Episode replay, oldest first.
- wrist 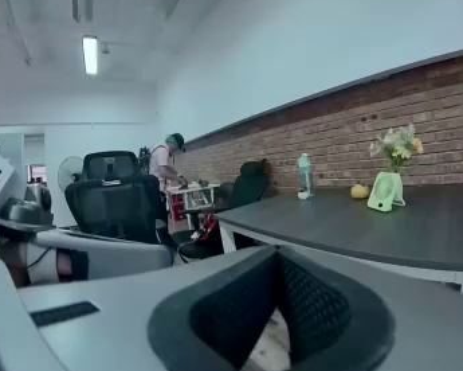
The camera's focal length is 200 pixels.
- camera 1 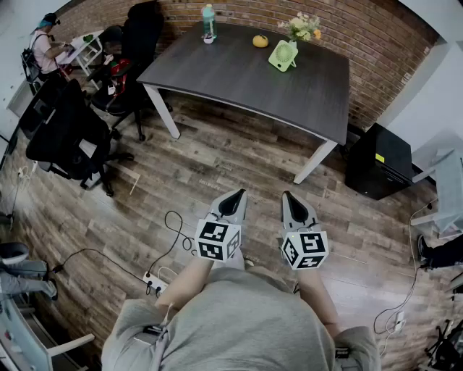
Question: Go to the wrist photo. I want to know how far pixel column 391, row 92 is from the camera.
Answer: 33.6 inches

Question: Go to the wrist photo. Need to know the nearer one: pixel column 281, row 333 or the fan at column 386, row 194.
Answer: The fan at column 386, row 194

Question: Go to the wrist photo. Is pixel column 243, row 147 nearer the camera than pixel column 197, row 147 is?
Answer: Yep

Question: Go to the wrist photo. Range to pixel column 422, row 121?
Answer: 29.5 inches

